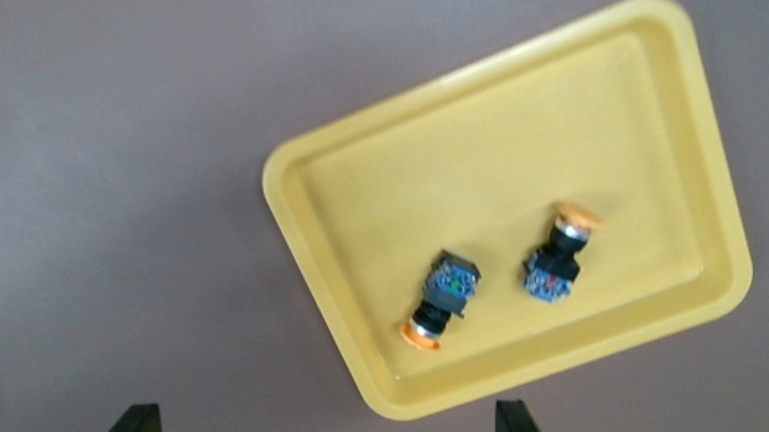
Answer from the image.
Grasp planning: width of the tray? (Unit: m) 0.331m
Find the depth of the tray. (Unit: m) 0.472m
